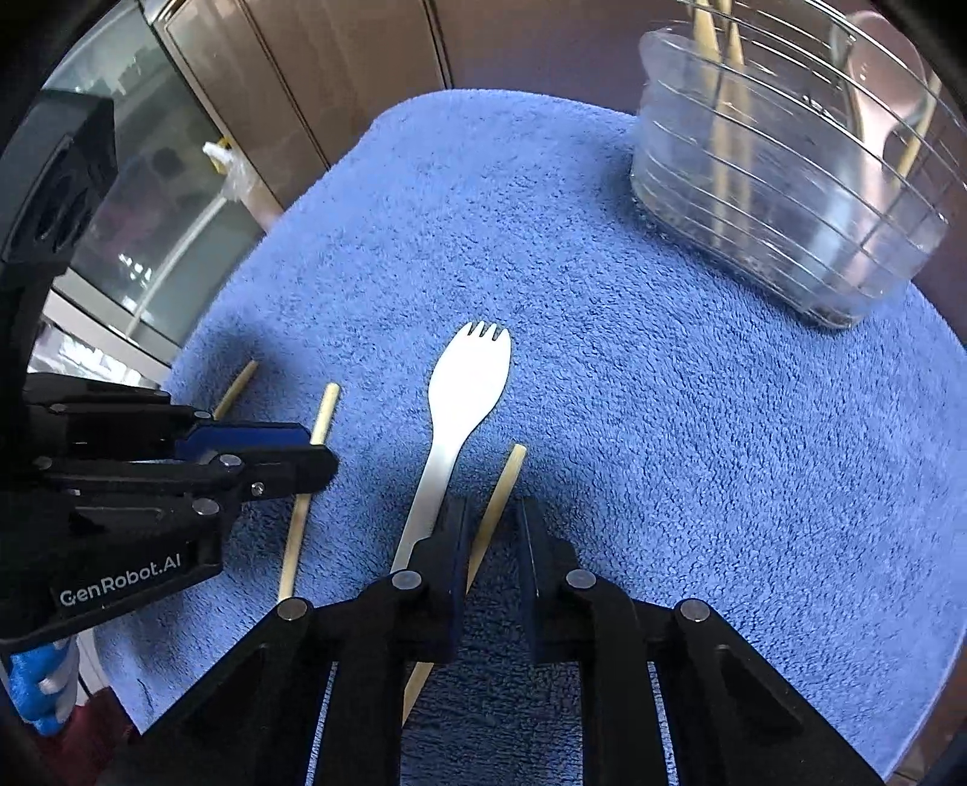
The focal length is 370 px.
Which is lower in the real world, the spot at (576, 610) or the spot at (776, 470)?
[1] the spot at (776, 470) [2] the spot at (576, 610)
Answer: 1
